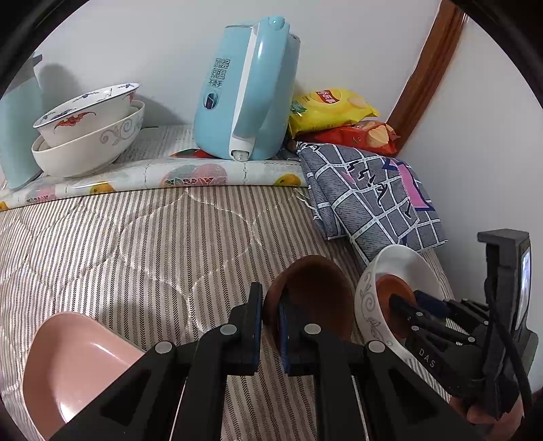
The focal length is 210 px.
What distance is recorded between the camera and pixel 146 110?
0.29 m

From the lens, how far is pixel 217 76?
0.659 ft

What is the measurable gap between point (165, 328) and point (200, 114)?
10.51 inches

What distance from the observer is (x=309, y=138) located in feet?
1.13

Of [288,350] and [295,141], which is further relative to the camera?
[295,141]

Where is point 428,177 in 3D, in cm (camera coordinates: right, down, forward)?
(41.5, -15.1, 40.5)

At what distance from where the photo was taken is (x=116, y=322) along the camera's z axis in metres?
0.14

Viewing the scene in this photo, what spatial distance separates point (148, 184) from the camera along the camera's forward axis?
21.4 cm

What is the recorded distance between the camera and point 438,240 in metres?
0.28

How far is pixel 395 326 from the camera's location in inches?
6.33

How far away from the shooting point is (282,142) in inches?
12.35

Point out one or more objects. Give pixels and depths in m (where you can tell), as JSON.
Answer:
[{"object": "dark brown saucer", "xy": [312, 299], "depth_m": 0.126}, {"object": "pink plate", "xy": [75, 366]}, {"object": "white bowl", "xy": [400, 265], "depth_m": 0.204}, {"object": "light blue kettle", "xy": [248, 92], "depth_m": 0.162}]

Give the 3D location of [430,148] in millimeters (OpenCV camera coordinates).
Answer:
(419, -224, 379)

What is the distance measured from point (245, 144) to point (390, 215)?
23.3cm

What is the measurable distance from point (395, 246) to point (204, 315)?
0.20 metres

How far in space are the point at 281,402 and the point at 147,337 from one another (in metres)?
0.12

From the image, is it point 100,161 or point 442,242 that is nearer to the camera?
point 100,161

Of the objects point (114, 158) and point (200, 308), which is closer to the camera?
point (200, 308)
